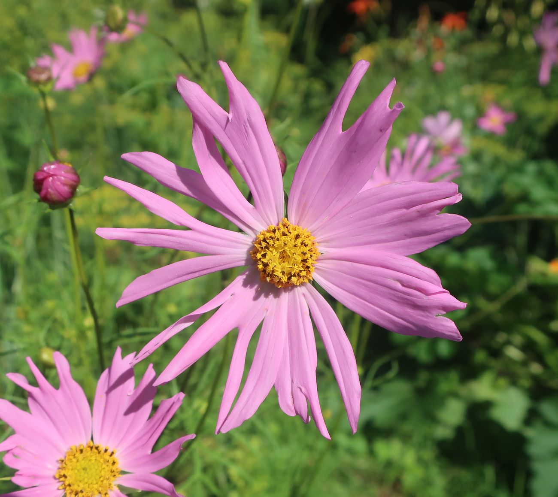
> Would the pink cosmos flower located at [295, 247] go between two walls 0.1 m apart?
yes
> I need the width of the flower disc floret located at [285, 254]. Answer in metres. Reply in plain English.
Probably around 0.015 m.
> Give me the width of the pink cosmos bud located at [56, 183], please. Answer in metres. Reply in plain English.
About 0.010 m across.
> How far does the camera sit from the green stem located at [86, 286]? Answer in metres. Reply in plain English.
Estimated at 0.164 m.
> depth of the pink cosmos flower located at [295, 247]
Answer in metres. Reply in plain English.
Maybe 0.174 m.
